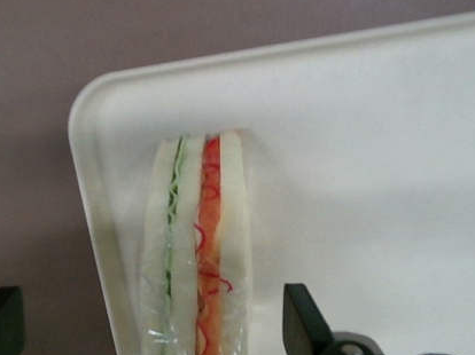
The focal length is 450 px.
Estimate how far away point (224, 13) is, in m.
0.240
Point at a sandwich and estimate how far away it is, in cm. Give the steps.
Position in the image: (193, 276)
Endpoints: (141, 271), (251, 274)
Span in the image = √((251 - 141)² + (274 - 271)²) = 110 px
True span ≈ 4.9 cm
Depth = focal length · true span / span in the image = 450 · 4.9 / 110 = 20.0 cm
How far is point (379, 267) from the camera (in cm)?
25.3
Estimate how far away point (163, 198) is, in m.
0.211
